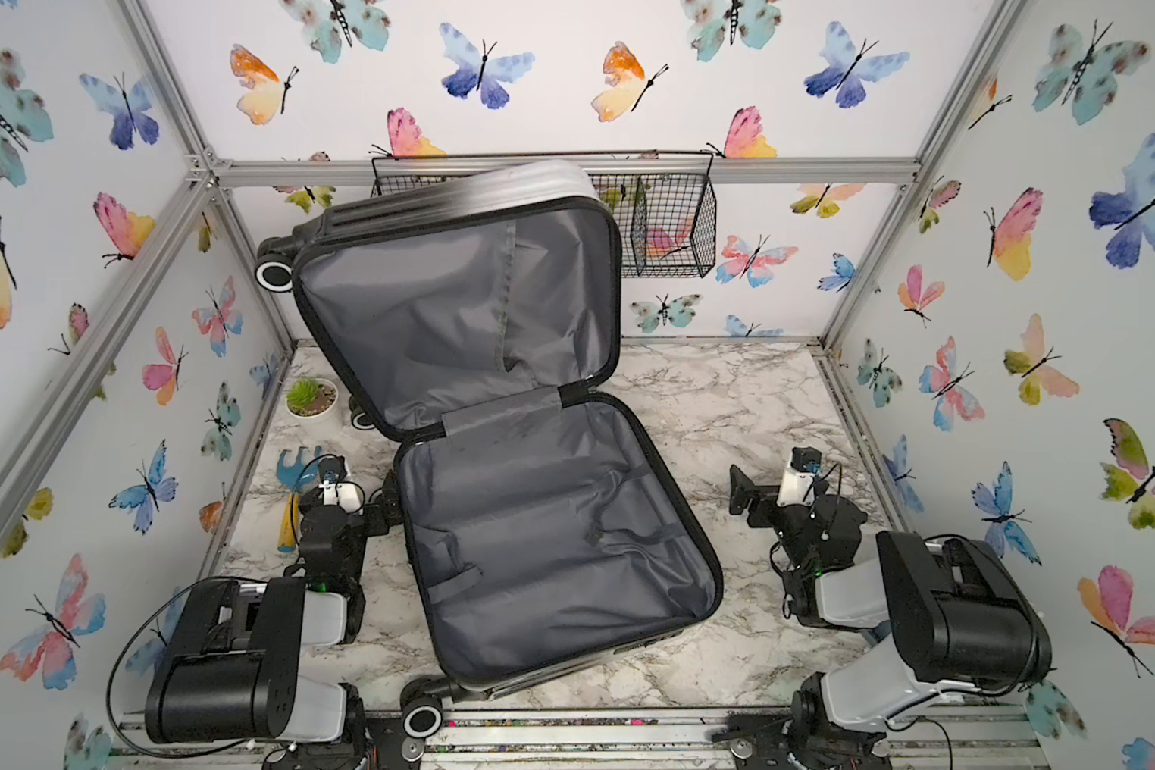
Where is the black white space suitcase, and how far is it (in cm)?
(546, 519), 94.9 cm
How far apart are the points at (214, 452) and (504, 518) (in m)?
0.536
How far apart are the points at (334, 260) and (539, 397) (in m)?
0.422
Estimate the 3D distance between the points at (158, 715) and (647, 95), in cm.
95.6
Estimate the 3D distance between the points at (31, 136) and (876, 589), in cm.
106.2
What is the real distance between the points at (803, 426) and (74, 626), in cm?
117.6
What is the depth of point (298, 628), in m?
0.491
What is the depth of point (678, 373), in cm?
117.9
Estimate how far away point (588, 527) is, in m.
0.948
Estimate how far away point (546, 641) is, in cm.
80.4
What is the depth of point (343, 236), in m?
0.673
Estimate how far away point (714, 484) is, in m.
1.015
